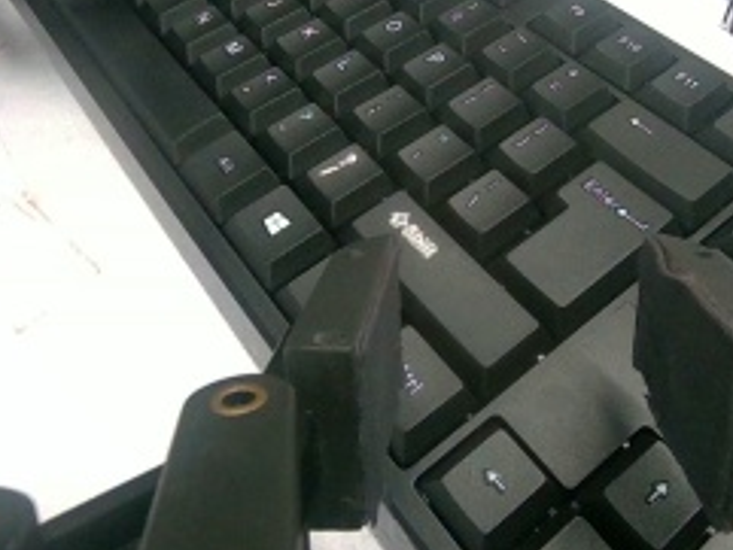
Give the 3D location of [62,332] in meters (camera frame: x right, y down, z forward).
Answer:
(-0.070, 0.013, 0.167)

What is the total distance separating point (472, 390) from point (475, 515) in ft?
0.08

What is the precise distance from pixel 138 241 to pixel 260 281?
4.9 centimetres

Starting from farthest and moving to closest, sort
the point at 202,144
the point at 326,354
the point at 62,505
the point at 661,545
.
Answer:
the point at 202,144, the point at 62,505, the point at 661,545, the point at 326,354

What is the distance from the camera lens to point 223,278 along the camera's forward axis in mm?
151

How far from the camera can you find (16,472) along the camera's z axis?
0.487ft

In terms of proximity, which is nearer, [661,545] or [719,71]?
[661,545]

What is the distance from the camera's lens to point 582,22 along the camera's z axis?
0.546 ft

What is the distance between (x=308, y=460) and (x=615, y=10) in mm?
151

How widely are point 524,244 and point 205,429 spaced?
84 millimetres

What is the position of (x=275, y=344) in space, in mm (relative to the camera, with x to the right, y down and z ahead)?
(-16, 13, 127)

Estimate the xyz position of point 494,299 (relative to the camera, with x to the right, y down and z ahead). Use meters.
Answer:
(0.025, 0.005, 0.129)

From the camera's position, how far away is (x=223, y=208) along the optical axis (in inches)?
6.15

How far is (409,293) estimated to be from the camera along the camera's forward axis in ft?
0.44

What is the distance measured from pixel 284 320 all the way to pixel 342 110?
6.0 centimetres

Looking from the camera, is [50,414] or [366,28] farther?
[366,28]

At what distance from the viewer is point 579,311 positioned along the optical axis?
0.13 meters

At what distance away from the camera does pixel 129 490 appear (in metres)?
0.07

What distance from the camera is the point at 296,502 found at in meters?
0.06

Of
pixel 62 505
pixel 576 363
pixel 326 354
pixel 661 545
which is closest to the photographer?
pixel 326 354

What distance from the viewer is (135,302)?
6.62 inches

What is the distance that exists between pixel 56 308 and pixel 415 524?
0.11m

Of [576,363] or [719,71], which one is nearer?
[576,363]
